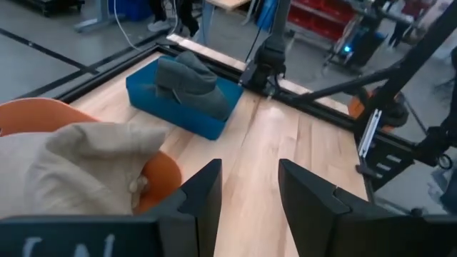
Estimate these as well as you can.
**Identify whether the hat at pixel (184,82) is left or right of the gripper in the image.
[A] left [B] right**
A

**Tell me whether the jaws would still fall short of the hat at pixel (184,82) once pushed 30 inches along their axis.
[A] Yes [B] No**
B

